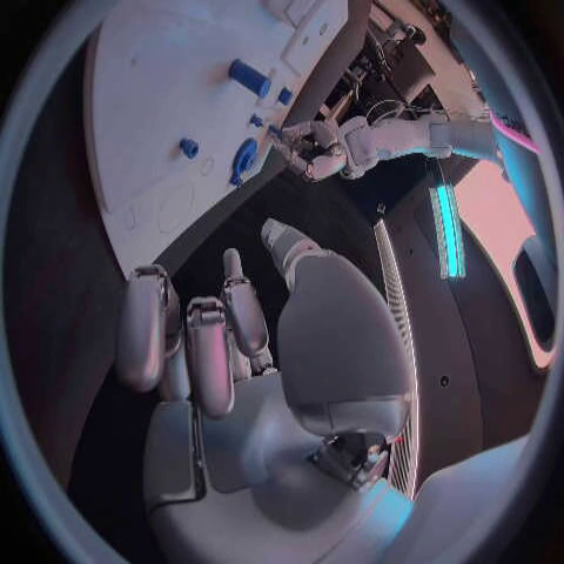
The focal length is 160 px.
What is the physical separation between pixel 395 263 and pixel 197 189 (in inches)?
92.08

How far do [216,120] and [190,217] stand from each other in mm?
136

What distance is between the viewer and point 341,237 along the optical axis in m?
1.572

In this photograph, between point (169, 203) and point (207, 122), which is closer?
point (207, 122)

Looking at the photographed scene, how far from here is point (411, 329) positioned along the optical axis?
1.262 metres

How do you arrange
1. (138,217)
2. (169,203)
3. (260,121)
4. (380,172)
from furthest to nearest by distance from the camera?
(380,172), (260,121), (169,203), (138,217)

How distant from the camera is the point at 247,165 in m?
0.264

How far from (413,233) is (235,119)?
8.007ft

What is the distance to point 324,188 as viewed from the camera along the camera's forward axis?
178.7cm

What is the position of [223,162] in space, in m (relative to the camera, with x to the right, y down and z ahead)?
(-0.084, -0.154, 0.221)

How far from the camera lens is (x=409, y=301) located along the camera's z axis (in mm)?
1414

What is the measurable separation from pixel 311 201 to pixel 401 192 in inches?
72.89

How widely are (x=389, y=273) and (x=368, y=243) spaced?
1.456ft

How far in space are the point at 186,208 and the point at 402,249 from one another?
8.015ft

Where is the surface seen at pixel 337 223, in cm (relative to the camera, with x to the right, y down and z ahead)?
(67.4, -51.8, 164.3)

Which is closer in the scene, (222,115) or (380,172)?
(222,115)

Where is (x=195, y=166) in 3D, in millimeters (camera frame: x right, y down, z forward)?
(-98, -113, 160)

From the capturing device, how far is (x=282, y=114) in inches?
10.97

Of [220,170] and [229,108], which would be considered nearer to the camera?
[229,108]

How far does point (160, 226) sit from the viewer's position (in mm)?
165

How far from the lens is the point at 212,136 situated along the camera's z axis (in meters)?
0.149

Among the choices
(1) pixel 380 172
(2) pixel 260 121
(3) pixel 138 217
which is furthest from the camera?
(1) pixel 380 172

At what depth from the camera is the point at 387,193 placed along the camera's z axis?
2.087 meters
